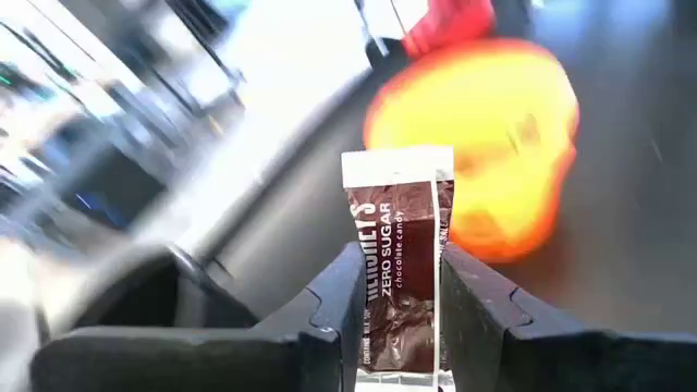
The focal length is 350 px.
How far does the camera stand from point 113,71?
3.038 m

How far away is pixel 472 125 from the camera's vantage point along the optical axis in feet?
1.087

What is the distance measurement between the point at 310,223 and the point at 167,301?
17.8 cm

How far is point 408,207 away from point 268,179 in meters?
0.458

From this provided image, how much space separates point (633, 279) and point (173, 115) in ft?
12.298

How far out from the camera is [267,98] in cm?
286.5

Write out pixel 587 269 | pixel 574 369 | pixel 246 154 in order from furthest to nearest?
1. pixel 246 154
2. pixel 587 269
3. pixel 574 369

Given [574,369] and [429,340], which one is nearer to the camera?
[574,369]

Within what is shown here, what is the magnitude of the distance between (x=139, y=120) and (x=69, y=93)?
0.530m

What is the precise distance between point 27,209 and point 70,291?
92.7cm

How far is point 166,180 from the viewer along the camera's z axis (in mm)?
2822

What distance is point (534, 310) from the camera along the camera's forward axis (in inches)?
2.48

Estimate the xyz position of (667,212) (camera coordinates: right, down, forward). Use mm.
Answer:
(243, 10, 270)

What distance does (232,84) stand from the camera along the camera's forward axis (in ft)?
10.957

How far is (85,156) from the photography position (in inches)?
110.71

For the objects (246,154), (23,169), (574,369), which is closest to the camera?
(574,369)

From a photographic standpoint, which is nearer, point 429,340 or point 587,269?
point 429,340

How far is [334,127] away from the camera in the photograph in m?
0.552

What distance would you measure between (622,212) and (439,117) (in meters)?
0.170

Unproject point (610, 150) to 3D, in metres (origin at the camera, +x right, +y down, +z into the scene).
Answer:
(0.237, -0.045, 0.321)

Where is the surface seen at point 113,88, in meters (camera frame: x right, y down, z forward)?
(-2.063, -0.960, 3.029)

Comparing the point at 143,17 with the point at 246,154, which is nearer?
the point at 246,154

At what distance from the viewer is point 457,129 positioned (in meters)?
0.339
